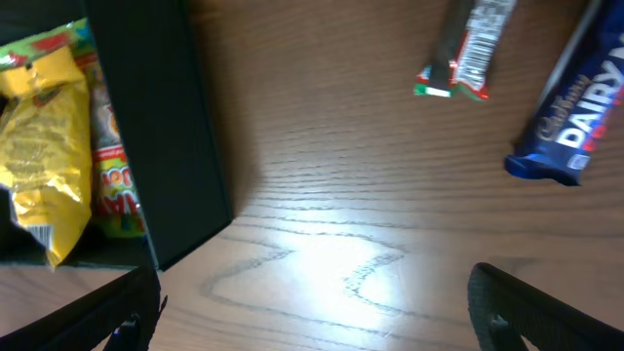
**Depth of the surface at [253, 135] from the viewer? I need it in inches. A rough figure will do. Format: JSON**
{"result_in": 9}

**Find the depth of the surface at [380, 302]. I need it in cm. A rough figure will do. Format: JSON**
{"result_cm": 24}

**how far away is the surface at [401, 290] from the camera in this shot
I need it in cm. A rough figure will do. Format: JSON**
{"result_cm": 23}

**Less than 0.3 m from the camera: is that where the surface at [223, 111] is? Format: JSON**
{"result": true}

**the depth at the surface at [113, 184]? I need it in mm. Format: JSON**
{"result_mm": 262}

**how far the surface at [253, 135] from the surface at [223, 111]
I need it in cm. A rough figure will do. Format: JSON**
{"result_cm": 3}

